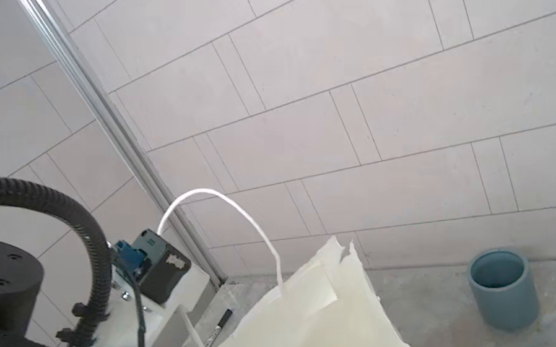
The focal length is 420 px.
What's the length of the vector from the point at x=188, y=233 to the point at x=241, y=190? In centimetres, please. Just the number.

21.6

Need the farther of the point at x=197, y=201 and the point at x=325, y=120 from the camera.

point at x=197, y=201

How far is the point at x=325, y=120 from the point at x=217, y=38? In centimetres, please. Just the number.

21.3

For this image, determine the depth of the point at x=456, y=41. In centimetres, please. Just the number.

51.5

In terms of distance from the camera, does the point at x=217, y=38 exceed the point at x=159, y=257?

yes

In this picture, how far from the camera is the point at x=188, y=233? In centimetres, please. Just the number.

98.4

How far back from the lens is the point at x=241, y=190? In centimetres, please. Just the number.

84.6

